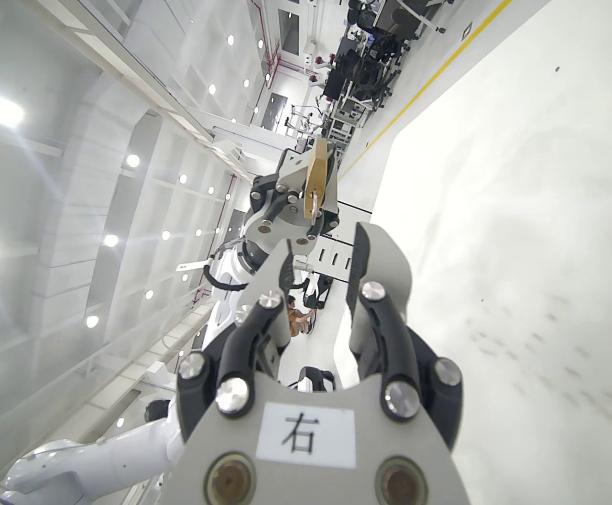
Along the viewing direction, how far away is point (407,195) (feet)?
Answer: About 1.4 ft.
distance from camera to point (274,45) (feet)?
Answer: 19.9 ft, roughly.
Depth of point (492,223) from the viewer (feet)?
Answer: It's about 0.7 ft away.
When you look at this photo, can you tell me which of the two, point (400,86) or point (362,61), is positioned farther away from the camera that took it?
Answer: The farther one is point (362,61).
